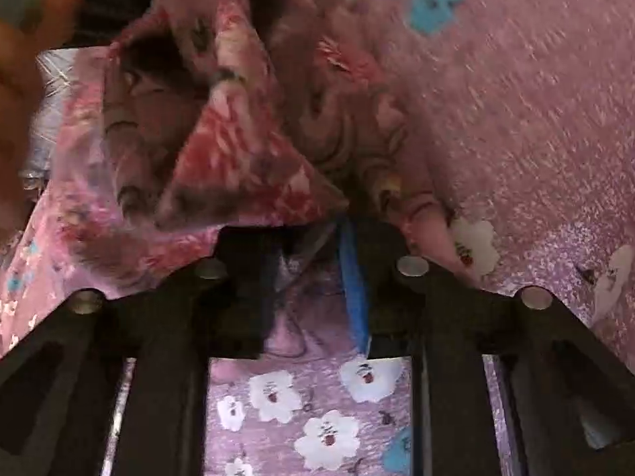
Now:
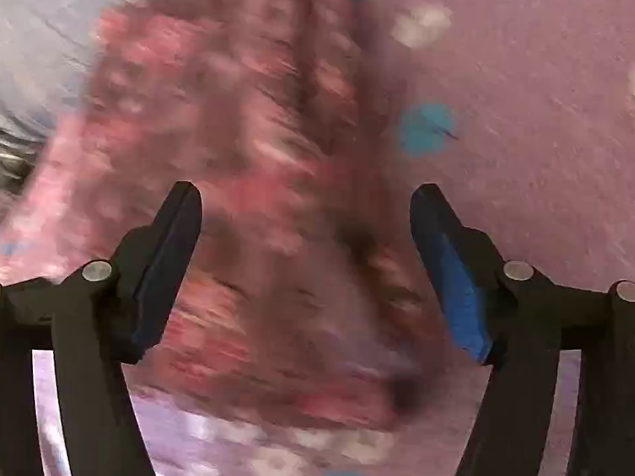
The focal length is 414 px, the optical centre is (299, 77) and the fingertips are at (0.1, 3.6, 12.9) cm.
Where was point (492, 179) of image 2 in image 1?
[509, 23]
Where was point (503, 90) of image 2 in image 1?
out of view
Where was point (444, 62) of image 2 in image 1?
out of view
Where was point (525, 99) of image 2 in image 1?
out of view
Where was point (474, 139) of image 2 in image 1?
[485, 0]
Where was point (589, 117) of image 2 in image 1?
out of view
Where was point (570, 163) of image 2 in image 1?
out of view
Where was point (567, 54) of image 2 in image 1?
out of view
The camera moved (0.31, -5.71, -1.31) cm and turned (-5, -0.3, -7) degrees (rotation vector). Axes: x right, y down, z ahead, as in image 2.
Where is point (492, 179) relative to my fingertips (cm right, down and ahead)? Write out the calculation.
Same point in image 1: (509, 23)
Lens distortion: too large to triangulate
Depth ~ 13.7 cm
Right of the camera ~ 7.1 cm
Down from the camera ~ 3.8 cm
From the fingertips = (right, down, depth) - fingertips = (7.1, 3.8, 13.7) - (0.1, 3.6, 12.9) = (7.0, 0.2, 0.8) cm
Between the fingers? no
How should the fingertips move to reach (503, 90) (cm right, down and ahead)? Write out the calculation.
Same point in image 1: out of view, so can't triangulate
Depth ~ 15.3 cm
Right of the camera ~ 8.3 cm
Down from the camera ~ 0.6 cm
From the fingertips = (right, down, depth) - fingertips = (8.3, 0.6, 15.3) - (0.1, 3.6, 12.9) = (8.2, -3.0, 2.4) cm
Between the fingers? no
